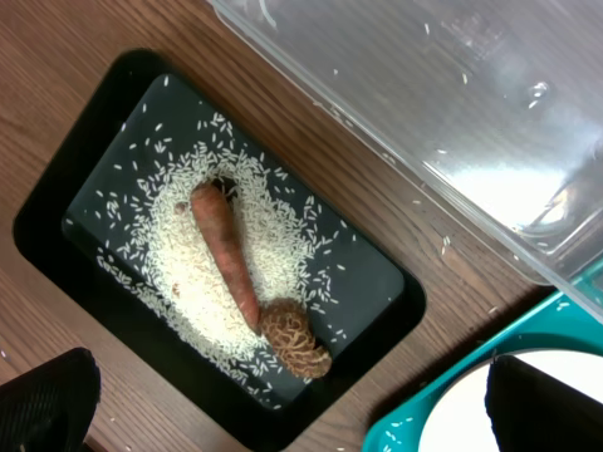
What depth does the camera see the point at 300,104 at, in m? Roughly is fine. Answer in JSON.
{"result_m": 0.30}
Estimate the distance between the camera and the point at 401,343. Report lengths in m. Roughly is fine. Answer in JSON.
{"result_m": 0.33}
Q: distance between the point at 500,226 and the point at 361,342, in m? Roughly is fine. Answer in JSON.
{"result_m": 0.13}
Which has the lower depth value, the point at 500,226 or the point at 81,399? Answer in JSON.
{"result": "point at 81,399"}
